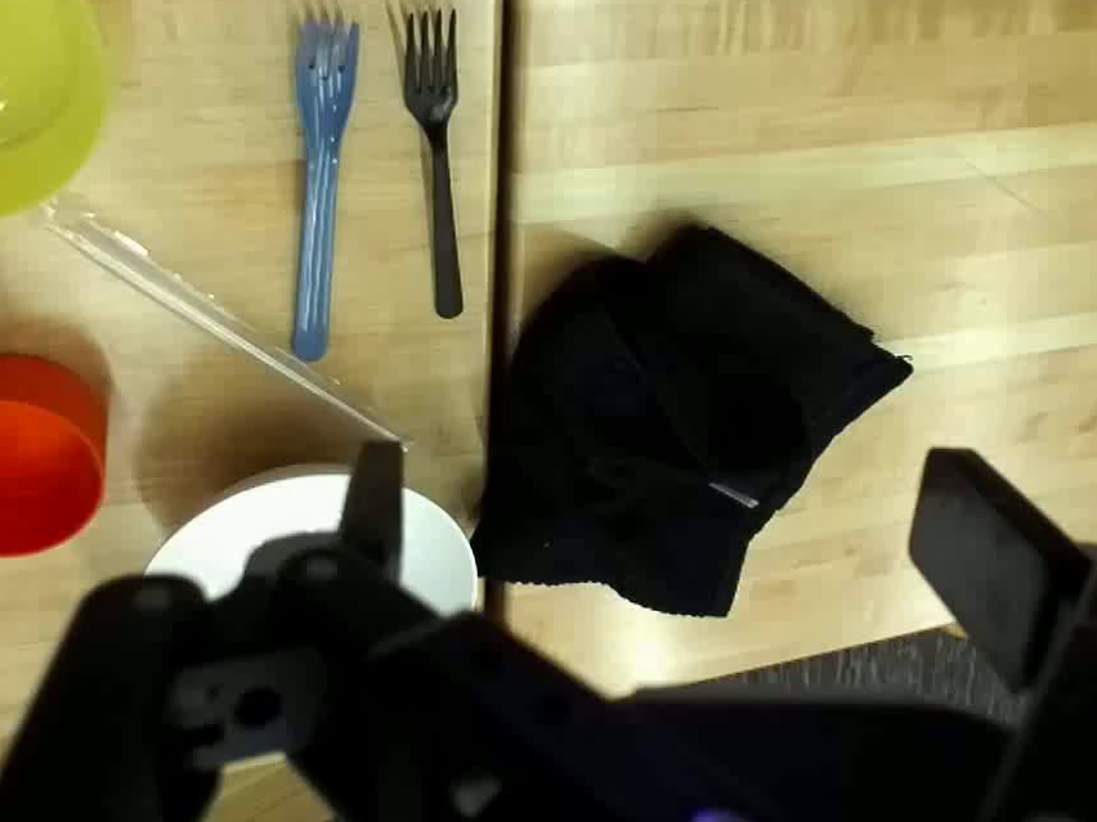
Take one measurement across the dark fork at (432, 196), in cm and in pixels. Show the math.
Physical size: about 14.8 cm
Endpoints: (428, 13), (436, 312)
Size in pixels = sqrt((436 - 428)^2 + (312 - 13)^2) = 299 px
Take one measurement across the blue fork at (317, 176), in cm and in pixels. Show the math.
Physical size: about 16.7 cm
Endpoints: (305, 360), (329, 20)
Size in pixels = sqrt((329 - 305)^2 + (360 - 20)^2) = 341 px
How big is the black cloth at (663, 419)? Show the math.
Physical size: about 22.8 cm
Endpoints: (538, 584), (779, 268)
Size in pixels = sqrt((779 - 538)^2 + (584 - 268)^2) = 397 px
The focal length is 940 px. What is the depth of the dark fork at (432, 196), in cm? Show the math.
Distance = focal length * physical size / size in pixels = 940 * 14.8 / 299 = 46.5 cm
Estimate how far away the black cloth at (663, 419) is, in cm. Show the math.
Distance = focal length * physical size / size in pixels = 940 * 22.8 / 397 = 54.0 cm
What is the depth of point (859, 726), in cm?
9.3
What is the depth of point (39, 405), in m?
0.43
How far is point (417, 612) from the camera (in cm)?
10.6
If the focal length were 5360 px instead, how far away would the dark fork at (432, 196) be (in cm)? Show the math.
Distance = focal length * physical size / size in pixels = 5360 * 14.8 / 299 = 265.3 cm
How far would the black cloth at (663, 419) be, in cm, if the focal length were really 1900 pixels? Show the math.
Distance = focal length * physical size / size in pixels = 1900 * 22.8 / 397 = 109.1 cm
